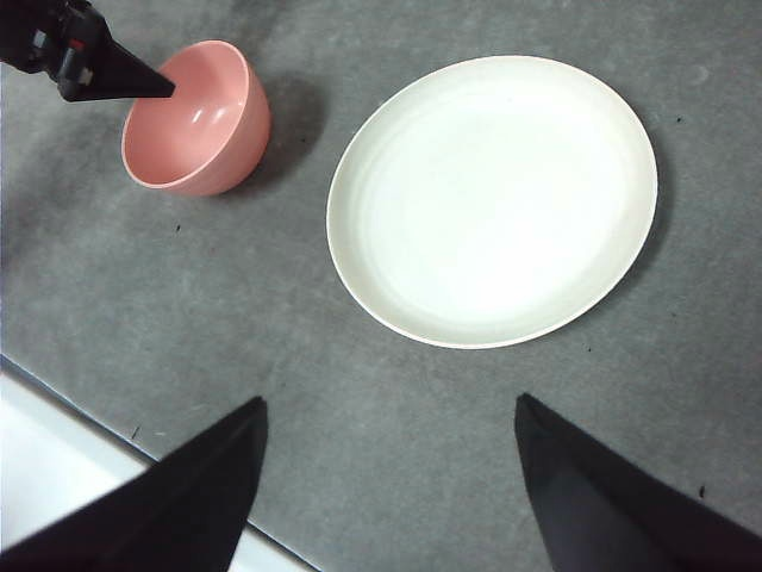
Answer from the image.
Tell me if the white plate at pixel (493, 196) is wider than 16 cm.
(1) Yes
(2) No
(1)
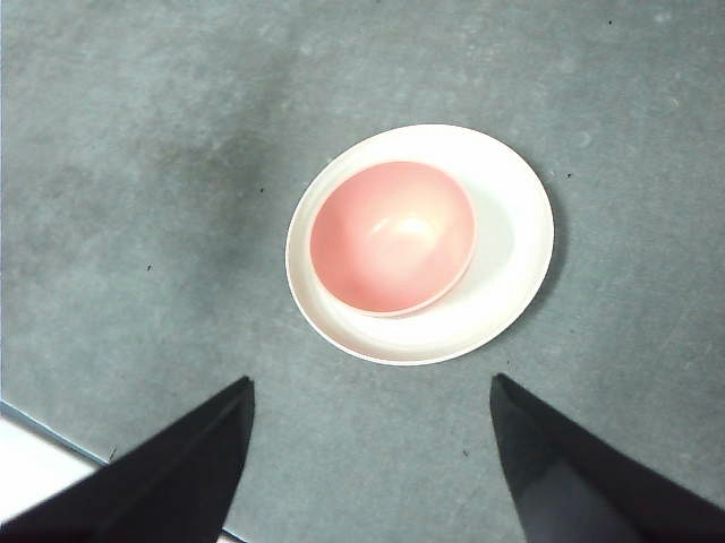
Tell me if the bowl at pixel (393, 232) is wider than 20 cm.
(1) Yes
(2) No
(2)
